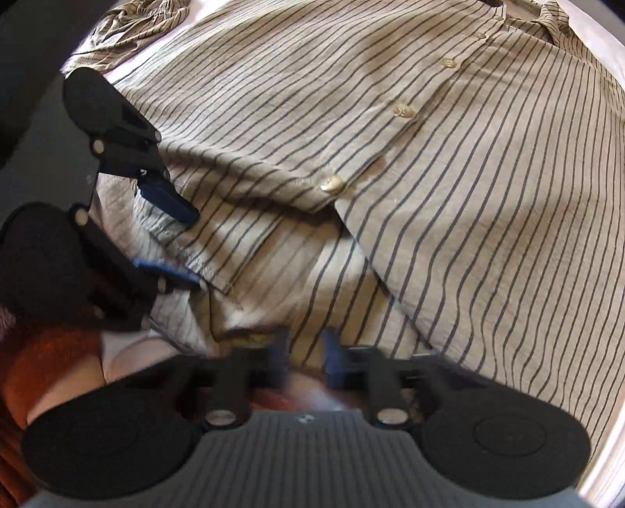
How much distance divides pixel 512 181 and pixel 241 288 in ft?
0.67

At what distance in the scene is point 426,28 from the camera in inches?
8.66

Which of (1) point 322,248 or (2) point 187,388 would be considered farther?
(1) point 322,248

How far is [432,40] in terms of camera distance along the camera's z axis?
0.717 ft

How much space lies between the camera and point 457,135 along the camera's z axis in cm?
18.8

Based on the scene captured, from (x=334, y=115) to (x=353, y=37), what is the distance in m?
0.12

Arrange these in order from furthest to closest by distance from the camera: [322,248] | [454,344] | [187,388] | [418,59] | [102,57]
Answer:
[102,57], [418,59], [322,248], [454,344], [187,388]

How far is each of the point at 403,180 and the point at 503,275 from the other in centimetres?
9.1

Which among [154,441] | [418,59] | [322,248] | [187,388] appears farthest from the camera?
[418,59]

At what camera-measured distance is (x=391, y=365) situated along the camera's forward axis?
0.08 metres

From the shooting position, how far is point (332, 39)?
227 mm

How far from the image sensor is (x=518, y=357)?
0.14m

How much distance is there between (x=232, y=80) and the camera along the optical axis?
0.749ft

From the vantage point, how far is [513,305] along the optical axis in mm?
151

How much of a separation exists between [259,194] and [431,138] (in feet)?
0.43

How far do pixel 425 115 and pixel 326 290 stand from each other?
0.525 ft

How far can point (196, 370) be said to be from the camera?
76 mm

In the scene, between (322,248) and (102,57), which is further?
(102,57)

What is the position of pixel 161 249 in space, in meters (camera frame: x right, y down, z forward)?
(-0.103, -0.010, 0.189)

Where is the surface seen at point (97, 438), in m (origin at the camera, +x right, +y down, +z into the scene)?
(-0.043, 0.036, 0.040)

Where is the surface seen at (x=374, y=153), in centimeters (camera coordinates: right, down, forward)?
(4.6, -7.4, 18.6)

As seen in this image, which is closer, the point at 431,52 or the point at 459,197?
the point at 459,197
